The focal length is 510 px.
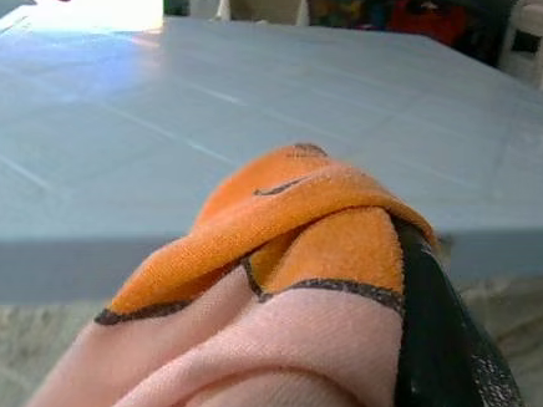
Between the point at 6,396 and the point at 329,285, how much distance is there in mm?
1138

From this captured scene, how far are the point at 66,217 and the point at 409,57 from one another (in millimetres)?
683

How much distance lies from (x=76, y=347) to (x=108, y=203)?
0.181 meters

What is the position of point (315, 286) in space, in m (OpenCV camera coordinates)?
(0.005, 0.010, 0.061)

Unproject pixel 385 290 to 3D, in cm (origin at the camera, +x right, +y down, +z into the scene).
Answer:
(1.4, 1.1, 6.0)

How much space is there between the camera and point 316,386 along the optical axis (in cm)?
6.0

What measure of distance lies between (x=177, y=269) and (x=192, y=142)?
0.283 m

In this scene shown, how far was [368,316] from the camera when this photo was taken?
58 millimetres

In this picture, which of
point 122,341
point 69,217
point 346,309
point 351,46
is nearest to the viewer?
point 346,309

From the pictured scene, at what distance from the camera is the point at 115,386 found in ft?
0.289

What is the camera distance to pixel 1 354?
3.602 feet

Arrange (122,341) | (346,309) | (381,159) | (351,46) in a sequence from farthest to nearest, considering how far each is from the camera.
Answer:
1. (351,46)
2. (381,159)
3. (122,341)
4. (346,309)

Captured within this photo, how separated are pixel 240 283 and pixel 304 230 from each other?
0.043 ft

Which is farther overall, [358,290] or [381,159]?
[381,159]

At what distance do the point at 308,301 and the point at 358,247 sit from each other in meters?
0.011

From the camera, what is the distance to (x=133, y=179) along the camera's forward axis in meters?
0.297

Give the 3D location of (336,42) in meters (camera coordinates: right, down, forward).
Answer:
(0.112, -0.272, 0.836)

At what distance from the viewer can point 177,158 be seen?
33.1 cm

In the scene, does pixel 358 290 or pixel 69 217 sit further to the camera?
pixel 69 217

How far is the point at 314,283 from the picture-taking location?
6.1cm

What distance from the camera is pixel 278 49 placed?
2.426ft

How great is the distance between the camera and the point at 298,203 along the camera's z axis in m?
0.075

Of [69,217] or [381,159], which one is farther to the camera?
[381,159]
